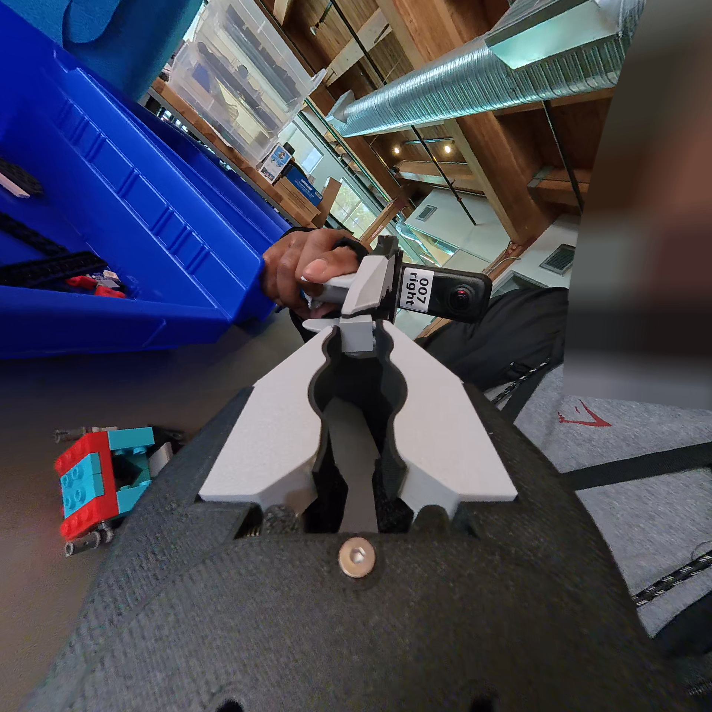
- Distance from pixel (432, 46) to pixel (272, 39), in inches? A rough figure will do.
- 98 in
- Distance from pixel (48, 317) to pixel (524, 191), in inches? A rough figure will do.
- 186 in
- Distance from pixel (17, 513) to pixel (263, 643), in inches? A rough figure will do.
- 5 in
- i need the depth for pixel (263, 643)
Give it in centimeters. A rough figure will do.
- 4 cm
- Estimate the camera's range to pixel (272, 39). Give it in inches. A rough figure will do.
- 47 in
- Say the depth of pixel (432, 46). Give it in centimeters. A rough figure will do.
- 278 cm
